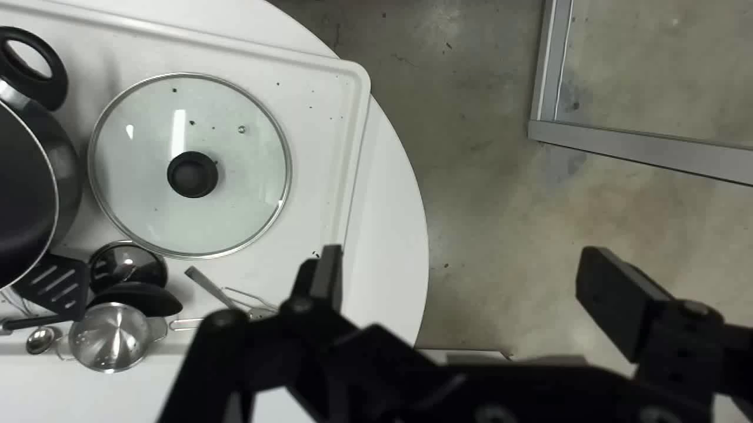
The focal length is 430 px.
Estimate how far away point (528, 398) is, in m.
0.09
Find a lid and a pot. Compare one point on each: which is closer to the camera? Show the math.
Lid: pixel (242, 194), depth ≈ 58.3 cm
Pot: pixel (26, 194), depth ≈ 52.2 cm
Comparison: 52.2 < 58.3
Closer: pot
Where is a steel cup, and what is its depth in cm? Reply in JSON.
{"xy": [112, 338], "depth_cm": 53.7}
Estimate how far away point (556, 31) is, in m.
1.27
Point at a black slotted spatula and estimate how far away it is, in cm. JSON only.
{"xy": [56, 285], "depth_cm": 51.0}
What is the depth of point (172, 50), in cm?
52.0
